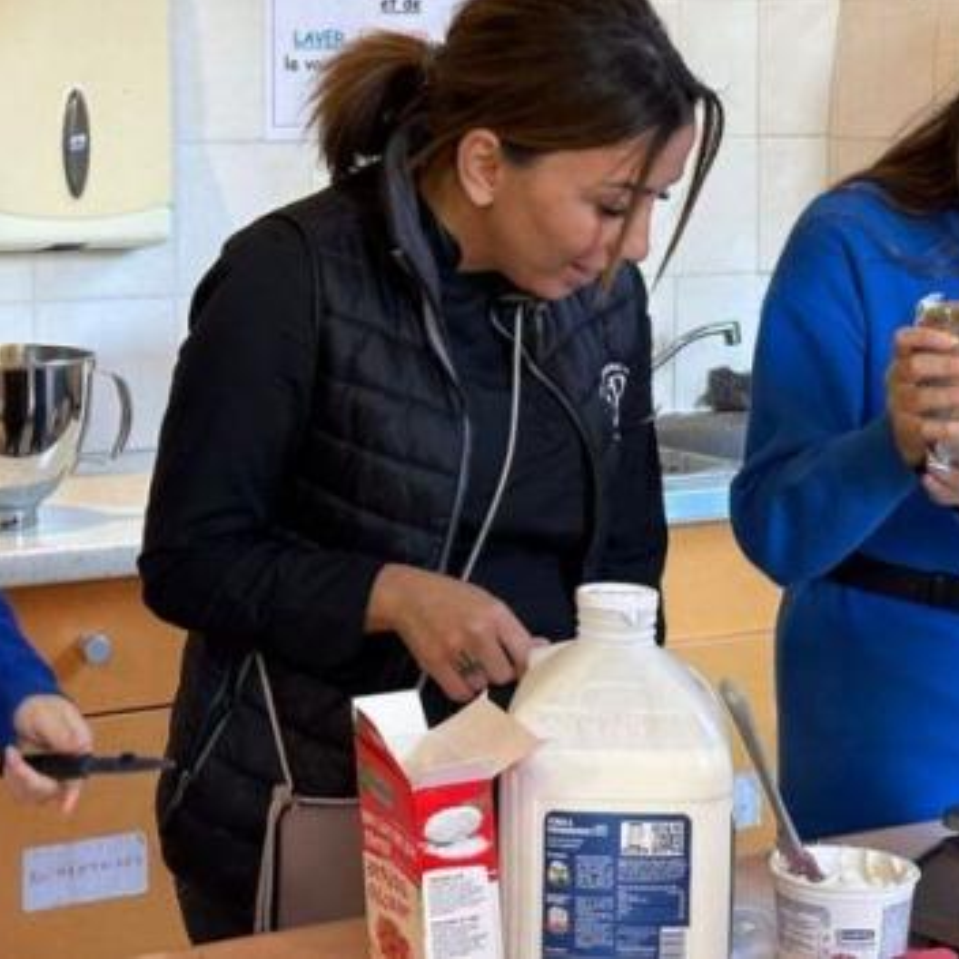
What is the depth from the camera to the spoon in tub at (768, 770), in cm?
145.0
